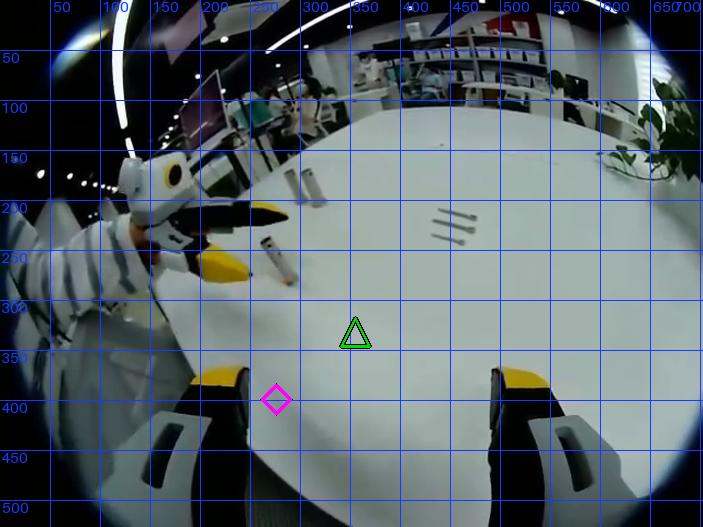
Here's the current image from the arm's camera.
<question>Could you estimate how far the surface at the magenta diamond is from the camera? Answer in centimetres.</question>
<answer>roughly 16 cm</answer>
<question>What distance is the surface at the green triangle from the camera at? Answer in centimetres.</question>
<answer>roughly 19 cm</answer>
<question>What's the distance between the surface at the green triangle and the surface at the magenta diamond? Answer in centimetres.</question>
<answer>roughly 9 cm</answer>
